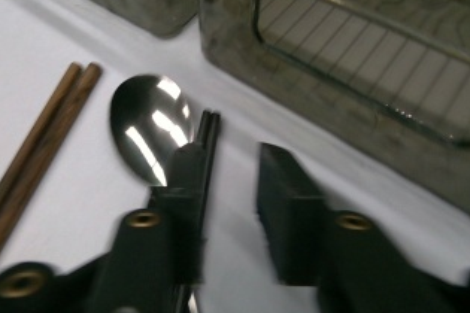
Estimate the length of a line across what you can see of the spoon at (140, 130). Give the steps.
Real size ~ 3.7 cm
Opposite edges: (111, 130), (193, 130)
Apparent size = 193 - 111 = 82 px
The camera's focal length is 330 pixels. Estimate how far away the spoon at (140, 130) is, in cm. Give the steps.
Depth = focal length * real size / apparent size = 330 * 3.7 / 82 = 14.9 cm
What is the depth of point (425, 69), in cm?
15.3
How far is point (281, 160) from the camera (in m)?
0.089
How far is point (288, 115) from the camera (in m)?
0.150
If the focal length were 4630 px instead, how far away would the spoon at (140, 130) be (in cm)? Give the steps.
Depth = focal length * real size / apparent size = 4630 * 3.7 / 82 = 208.9 cm
